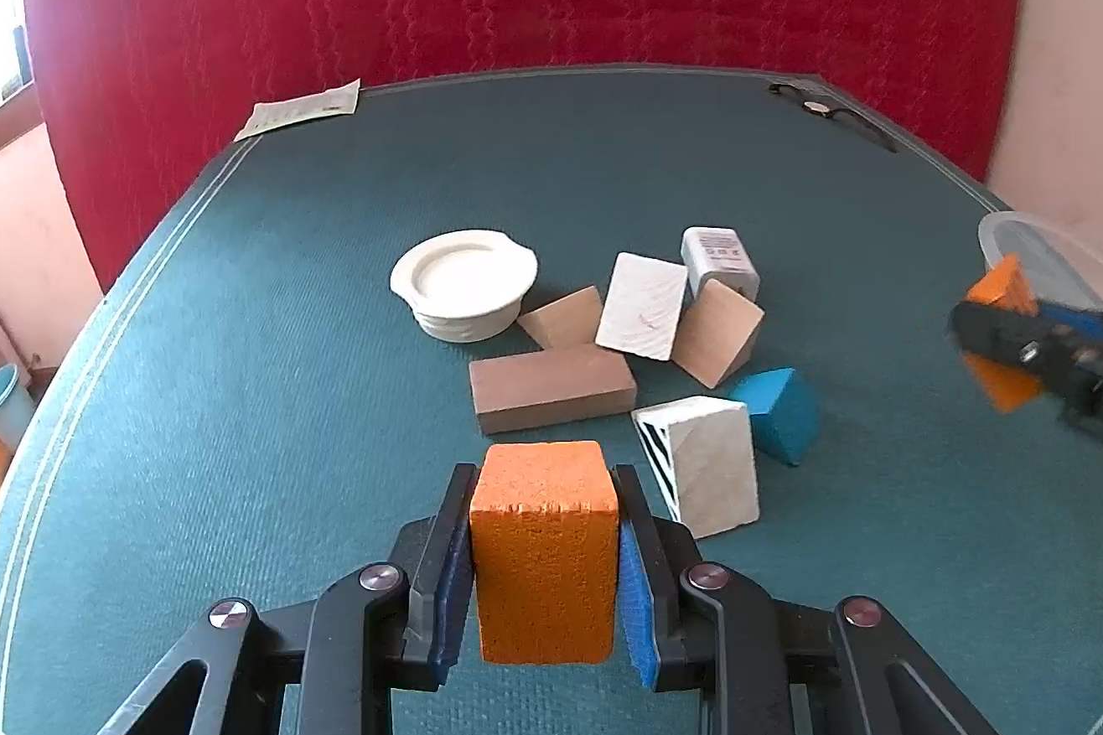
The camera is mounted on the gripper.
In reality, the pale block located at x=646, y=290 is 3.0 cm wide.
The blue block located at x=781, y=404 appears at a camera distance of 17.5 cm.
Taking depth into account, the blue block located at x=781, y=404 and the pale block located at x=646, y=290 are 7.0 cm apart.
